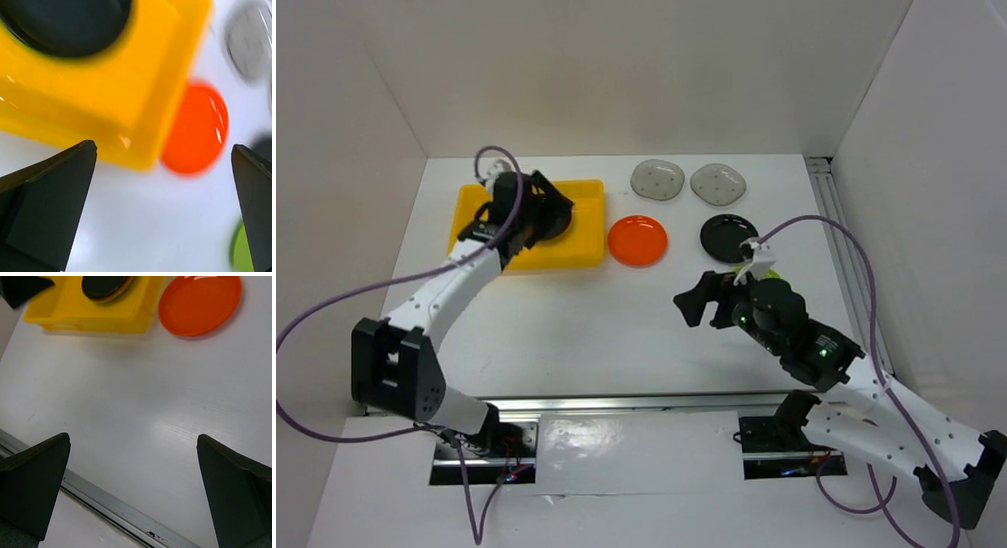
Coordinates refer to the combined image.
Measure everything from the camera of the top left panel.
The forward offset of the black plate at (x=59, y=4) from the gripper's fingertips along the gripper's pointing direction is 164 mm.
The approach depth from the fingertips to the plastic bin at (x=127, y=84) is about 164 mm.
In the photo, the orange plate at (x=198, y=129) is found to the right of the gripper.
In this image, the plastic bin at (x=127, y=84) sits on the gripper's left.
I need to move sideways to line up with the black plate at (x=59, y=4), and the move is 108 mm left.
